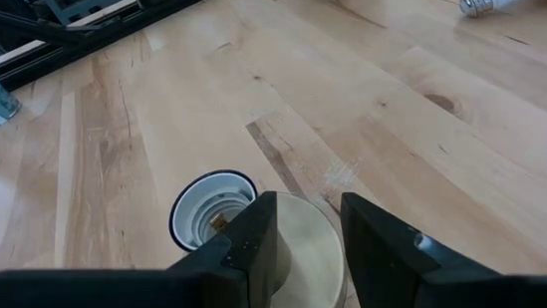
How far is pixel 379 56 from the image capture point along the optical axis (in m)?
0.302

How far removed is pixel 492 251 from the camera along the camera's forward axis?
0.550 ft

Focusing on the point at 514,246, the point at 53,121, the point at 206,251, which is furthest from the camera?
the point at 53,121

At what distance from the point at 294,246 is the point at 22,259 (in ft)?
0.715

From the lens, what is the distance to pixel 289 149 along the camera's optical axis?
0.256 m

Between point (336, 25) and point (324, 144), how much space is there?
179mm

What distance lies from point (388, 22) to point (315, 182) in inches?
8.42

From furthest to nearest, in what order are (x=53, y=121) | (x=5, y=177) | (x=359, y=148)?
(x=53, y=121) > (x=5, y=177) > (x=359, y=148)

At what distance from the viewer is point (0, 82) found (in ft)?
1.532

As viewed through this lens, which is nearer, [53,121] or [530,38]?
[530,38]

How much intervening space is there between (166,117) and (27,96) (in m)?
0.271

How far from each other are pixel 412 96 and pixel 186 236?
0.679 feet

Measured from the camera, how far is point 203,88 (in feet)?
1.139

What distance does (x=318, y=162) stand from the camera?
0.783 ft

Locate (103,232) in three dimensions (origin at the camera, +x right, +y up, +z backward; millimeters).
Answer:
(-131, -61, -251)

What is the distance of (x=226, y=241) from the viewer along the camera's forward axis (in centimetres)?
6.9

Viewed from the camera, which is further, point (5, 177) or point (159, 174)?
point (5, 177)

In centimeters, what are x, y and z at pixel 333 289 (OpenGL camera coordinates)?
(3.3, -7.4, -17.7)

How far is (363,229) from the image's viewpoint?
84 millimetres

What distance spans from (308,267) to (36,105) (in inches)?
16.99

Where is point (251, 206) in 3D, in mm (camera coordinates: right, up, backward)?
(-6, -15, -91)

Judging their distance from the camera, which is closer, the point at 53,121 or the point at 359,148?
the point at 359,148

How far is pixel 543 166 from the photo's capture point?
0.619 ft
